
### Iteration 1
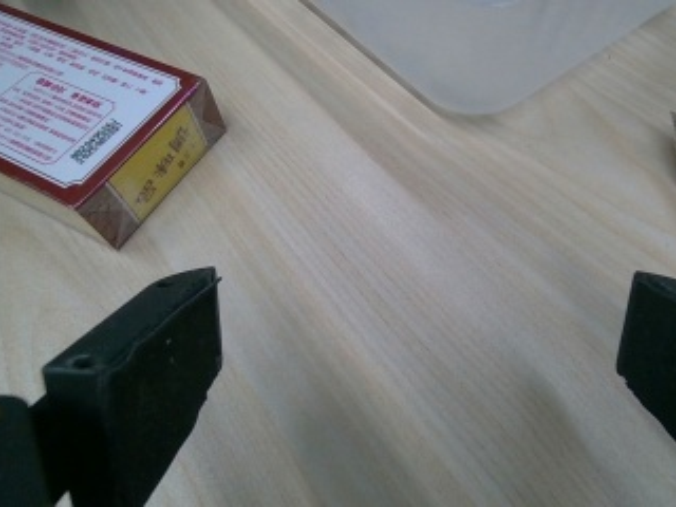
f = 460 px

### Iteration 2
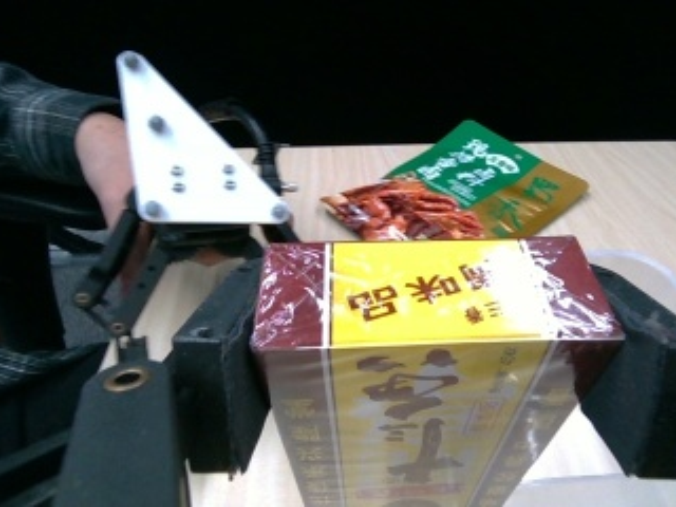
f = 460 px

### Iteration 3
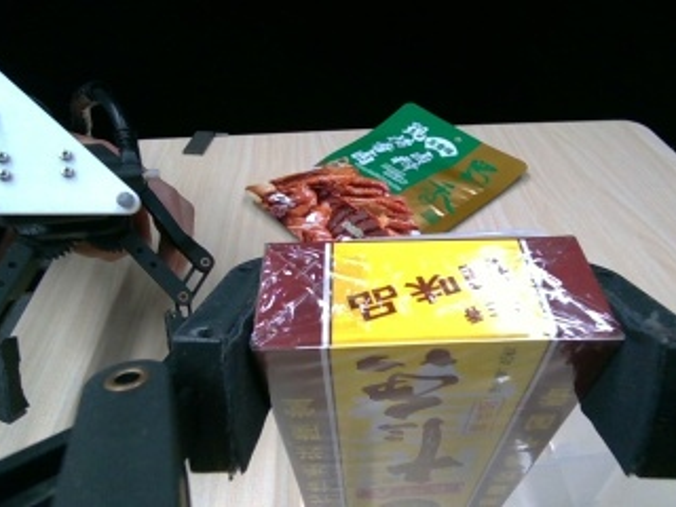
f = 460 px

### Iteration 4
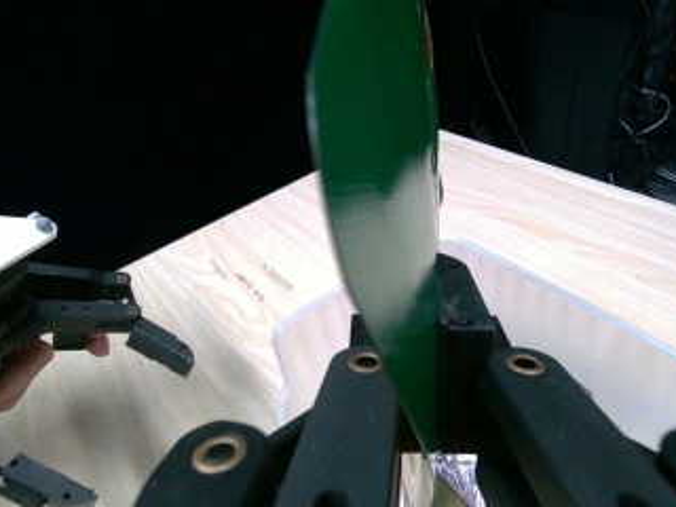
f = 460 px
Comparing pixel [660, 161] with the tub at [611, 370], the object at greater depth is pixel [660, 161].
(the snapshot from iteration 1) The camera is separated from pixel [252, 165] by 0.16 metres.
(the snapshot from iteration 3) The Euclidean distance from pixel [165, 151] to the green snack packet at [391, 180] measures 0.25 metres.
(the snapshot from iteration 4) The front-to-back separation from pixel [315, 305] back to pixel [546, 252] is 0.13 metres.
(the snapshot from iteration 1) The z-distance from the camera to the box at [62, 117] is 0.15 metres.
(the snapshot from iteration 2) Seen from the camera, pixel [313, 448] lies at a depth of 0.09 metres.
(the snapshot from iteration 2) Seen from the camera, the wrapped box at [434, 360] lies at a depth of 0.07 metres.
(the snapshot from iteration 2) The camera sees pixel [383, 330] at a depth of 0.07 metres.
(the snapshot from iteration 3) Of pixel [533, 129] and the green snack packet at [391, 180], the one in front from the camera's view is the green snack packet at [391, 180].
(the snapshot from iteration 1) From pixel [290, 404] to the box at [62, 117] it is 0.11 metres.
